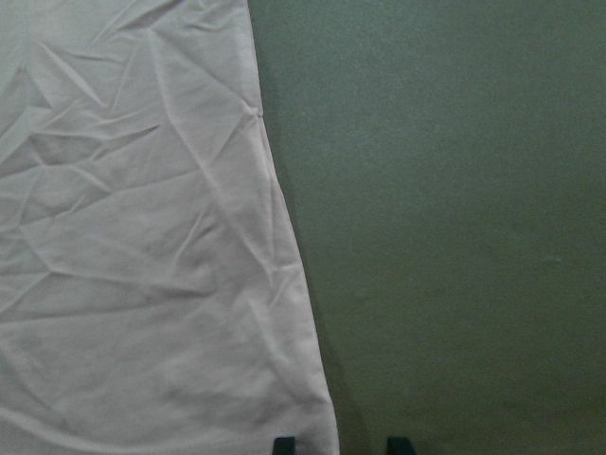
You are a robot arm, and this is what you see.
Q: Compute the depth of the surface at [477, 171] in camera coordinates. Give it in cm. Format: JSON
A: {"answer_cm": 17.6}
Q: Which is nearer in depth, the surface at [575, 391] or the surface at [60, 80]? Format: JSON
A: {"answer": "surface at [575, 391]"}
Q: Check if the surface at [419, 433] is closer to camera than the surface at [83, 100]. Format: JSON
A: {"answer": true}
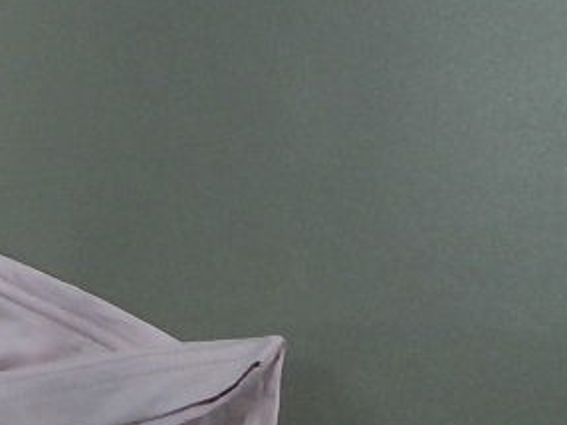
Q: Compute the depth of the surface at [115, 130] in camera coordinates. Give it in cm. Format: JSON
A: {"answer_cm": 31.6}
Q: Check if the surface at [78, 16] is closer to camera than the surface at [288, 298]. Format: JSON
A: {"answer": false}
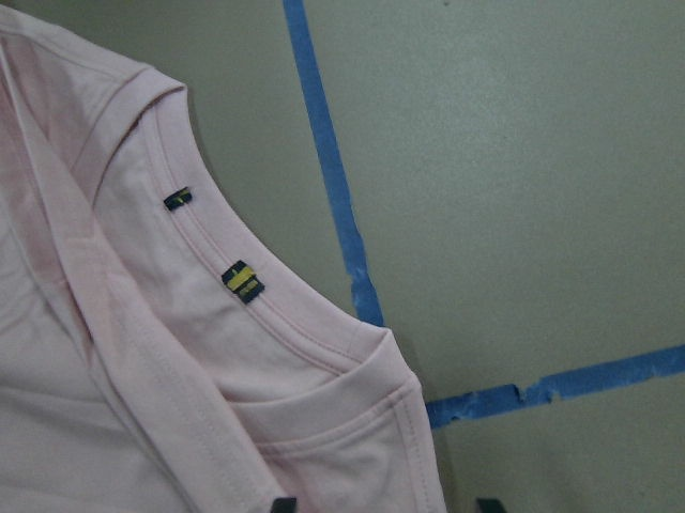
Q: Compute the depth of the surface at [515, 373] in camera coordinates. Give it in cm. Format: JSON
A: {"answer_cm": 19.2}
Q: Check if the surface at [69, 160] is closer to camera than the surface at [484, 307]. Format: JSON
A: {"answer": false}
